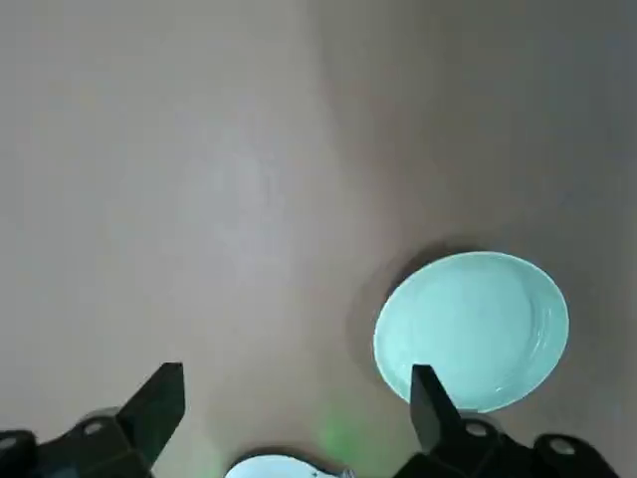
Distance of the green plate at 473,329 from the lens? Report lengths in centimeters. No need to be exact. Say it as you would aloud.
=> Forty-one centimetres.
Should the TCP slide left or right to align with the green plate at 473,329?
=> Right.
